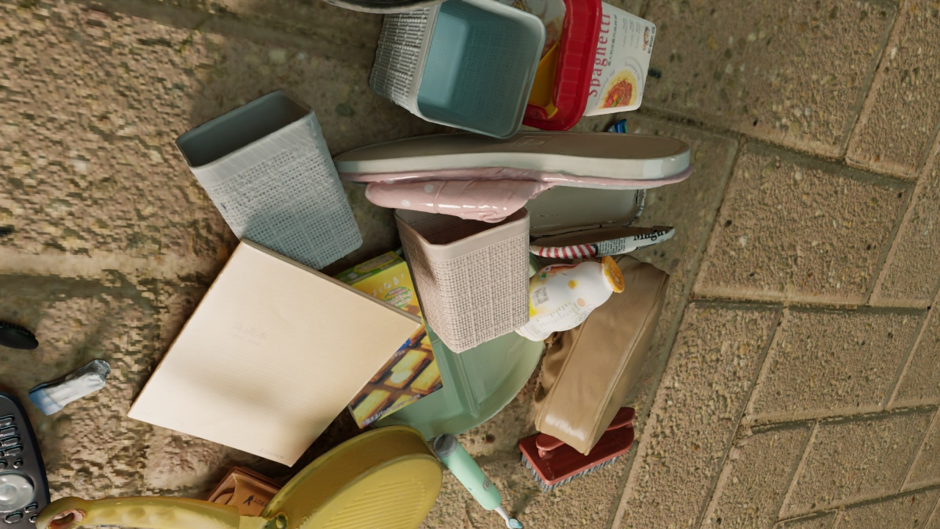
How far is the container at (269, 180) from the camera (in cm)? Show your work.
Edge pixels: (243, 105), (319, 269)
True size across the line of sight ~ 13.5 cm
Apparent size = sqrt((319 - 243)**2 + (269 - 105)**2) = 181 px
Focal length ~ 670 px
Depth = focal length * true size / apparent size = 670 * 13.5 / 181 = 50.0 cm
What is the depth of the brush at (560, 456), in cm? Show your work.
Edge pixels: (526, 466), (633, 430)
True size across the line of sight ~ 13.2 cm
Apparent size = sqrt((633 - 526)**2 + (466 - 430)**2) = 113 px
Depth = focal length * true size / apparent size = 670 * 13.2 / 113 = 78.3 cm
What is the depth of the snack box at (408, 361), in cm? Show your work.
Edge pixels: (356, 264), (398, 410)
True size across the line of sight ~ 13.3 cm
Apparent size = sqrt((398 - 356)**2 + (410 - 264)**2) = 152 px
Depth = focal length * true size / apparent size = 670 * 13.3 / 152 = 58.6 cm
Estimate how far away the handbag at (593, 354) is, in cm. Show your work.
Edge pixels: (645, 262), (555, 436)
True size across the line of sight ~ 20.6 cm
Apparent size = sqrt((645 - 555)**2 + (436 - 262)**2) = 196 px
Depth = focal length * true size / apparent size = 670 * 20.6 / 196 = 70.4 cm
